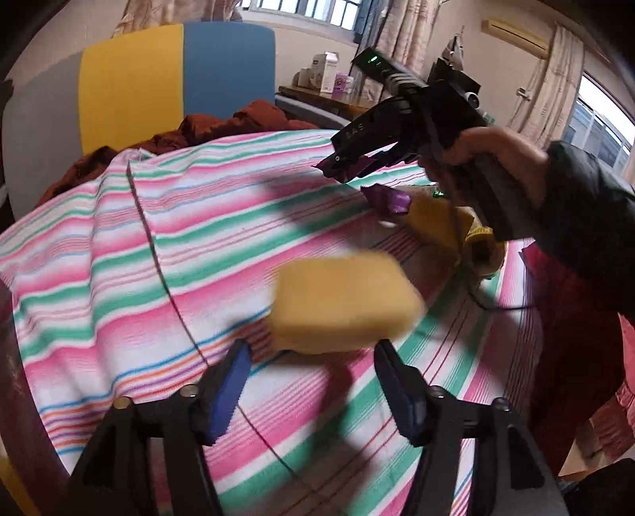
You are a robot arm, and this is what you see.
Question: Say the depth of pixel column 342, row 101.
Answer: 78.8 centimeters

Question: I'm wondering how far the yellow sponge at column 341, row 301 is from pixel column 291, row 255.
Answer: 9.6 centimeters

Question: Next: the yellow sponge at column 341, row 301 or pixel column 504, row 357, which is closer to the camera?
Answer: the yellow sponge at column 341, row 301

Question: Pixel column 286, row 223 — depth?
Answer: 21.9 centimeters

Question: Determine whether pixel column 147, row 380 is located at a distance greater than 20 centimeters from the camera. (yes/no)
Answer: no

